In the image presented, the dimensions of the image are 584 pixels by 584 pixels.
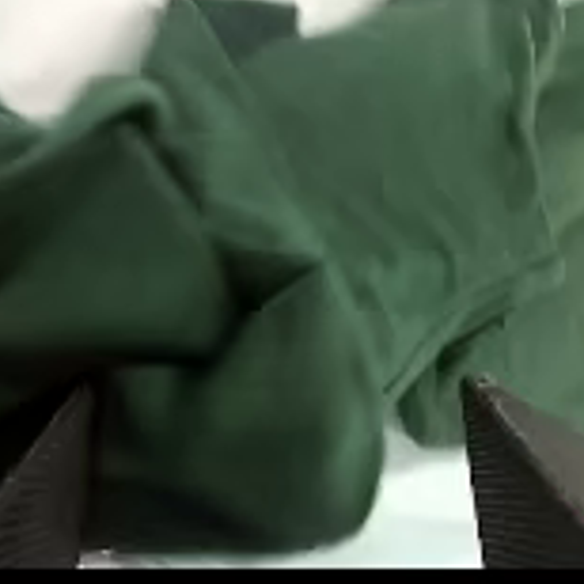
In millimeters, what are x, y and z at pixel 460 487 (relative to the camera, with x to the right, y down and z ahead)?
(81, 94, 442)

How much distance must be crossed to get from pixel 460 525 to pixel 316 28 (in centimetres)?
25.4

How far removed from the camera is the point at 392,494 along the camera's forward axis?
40.1cm

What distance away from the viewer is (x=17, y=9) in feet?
0.776

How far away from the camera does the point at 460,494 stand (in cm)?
44.3

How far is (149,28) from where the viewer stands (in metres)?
0.268

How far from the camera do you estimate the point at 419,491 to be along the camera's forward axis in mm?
416

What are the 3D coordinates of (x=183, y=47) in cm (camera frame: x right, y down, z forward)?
(-3.3, -7.5, 27.6)

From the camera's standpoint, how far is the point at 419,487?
1.364 feet

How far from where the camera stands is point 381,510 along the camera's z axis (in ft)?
1.301

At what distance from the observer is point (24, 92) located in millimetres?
242

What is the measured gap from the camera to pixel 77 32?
25.1 centimetres

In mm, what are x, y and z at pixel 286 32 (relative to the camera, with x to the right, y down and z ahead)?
(-2, -88, 307)
